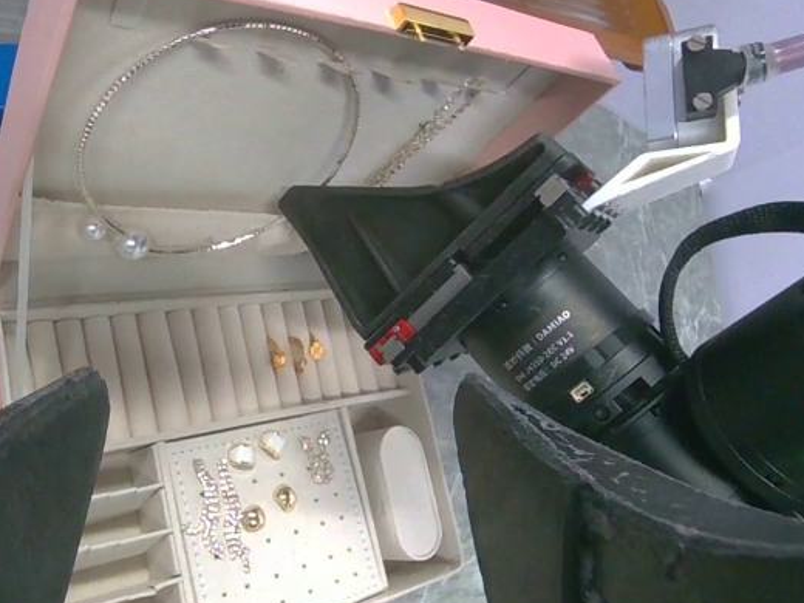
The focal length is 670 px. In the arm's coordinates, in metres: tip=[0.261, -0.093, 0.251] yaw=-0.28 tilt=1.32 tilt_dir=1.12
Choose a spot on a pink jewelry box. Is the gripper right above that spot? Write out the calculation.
Pink jewelry box: at (223, 127)
Spot straight below the gripper: (28, 486)
Error right in the image ≈ 0.013 m
Error up in the image ≈ 0.117 m
Image right, in the arm's axes = (cos(yaw), sin(yaw)) = (cos(-0.28), sin(-0.28)) = (0.961, -0.276)
Image up, in the arm's axes = (-sin(yaw), cos(yaw)) = (0.276, 0.961)
Move = error right × image right + error up × image up = 0.013 × (0.961, -0.276) + 0.117 × (0.276, 0.961) = (0.045, 0.109) m
Target = tip + move = (0.261, -0.093) + (0.045, 0.109) = (0.306, 0.016) m
Distance to move = √(0.045² + 0.109²) = 0.118 m
Lined up (within 0.02 m)? 0.118 ≥ 0.02, so no
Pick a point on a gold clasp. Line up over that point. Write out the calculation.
Gold clasp: at (432, 27)
Spot straight below the gripper: (28, 486)
Error right in the image ≈ 0.046 m
Error up in the image ≈ 0.120 m
Image right, in the arm's axes = (cos(yaw), sin(yaw)) = (cos(-0.28), sin(-0.28)) = (0.961, -0.276)
Image up, in the arm's axes = (-sin(yaw), cos(yaw)) = (0.276, 0.961)
Move = error right × image right + error up × image up = 0.046 × (0.961, -0.276) + 0.120 × (0.276, 0.961) = (0.077, 0.103) m
Target = tip + move = (0.261, -0.093) + (0.077, 0.103) = (0.338, 0.010) m
Distance to move = √(0.077² + 0.103²) = 0.129 m
Lined up to begin with (within 0.02 m)? 0.129 ≥ 0.02, so no
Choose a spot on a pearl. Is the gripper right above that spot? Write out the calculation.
Pearl: at (132, 248)
Spot straight below the gripper: (28, 486)
Error right in the image ≈ 0.003 m
Error up in the image ≈ 0.088 m
Image right, in the arm's axes = (cos(yaw), sin(yaw)) = (cos(-0.28), sin(-0.28)) = (0.961, -0.276)
Image up, in the arm's axes = (-sin(yaw), cos(yaw)) = (0.276, 0.961)
Move = error right × image right + error up × image up = 0.003 × (0.961, -0.276) + 0.088 × (0.276, 0.961) = (0.027, 0.084) m
Target = tip + move = (0.261, -0.093) + (0.027, 0.084) = (0.288, -0.009) m
Distance to move = √(0.027² + 0.084²) = 0.088 m
Lined up (within 0.02 m)? 0.088 ≥ 0.02, so no
